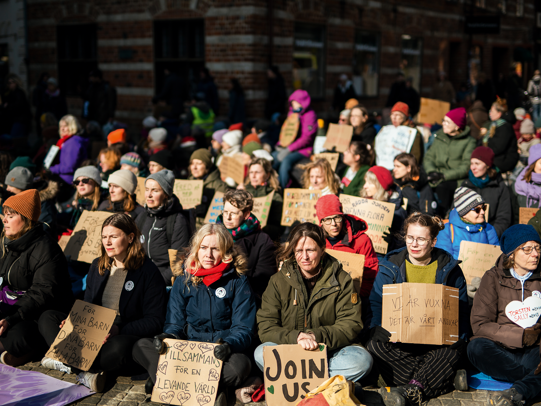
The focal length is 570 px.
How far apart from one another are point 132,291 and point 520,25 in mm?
28276

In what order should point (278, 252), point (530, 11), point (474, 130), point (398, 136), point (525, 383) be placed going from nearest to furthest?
point (525, 383) < point (278, 252) < point (398, 136) < point (474, 130) < point (530, 11)

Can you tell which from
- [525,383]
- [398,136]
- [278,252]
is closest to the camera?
[525,383]

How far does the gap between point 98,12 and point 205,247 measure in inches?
521

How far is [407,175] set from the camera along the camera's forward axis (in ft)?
20.3

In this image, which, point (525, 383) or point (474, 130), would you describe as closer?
point (525, 383)

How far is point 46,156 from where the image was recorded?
8419 mm

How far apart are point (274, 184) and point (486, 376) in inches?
125

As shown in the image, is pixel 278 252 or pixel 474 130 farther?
pixel 474 130

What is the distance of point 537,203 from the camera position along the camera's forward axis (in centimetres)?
613

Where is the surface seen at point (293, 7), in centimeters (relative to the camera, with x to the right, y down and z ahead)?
(56, -473, 1381)

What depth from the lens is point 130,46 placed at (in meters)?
14.9

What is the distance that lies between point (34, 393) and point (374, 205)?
345 centimetres

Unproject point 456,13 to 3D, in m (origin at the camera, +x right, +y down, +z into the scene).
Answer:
(7.02, -7.15, 21.55)

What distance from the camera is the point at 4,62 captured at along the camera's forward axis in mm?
18396

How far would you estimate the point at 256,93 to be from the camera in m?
13.2

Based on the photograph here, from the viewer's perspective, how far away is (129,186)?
5.78m

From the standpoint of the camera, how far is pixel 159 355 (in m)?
3.97

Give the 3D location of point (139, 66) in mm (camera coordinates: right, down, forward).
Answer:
(-3442, -3577, 14879)

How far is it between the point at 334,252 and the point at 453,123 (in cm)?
356

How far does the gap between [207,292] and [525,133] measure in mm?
7025

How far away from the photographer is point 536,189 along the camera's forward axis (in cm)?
616

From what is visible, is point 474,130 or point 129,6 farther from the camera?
point 129,6
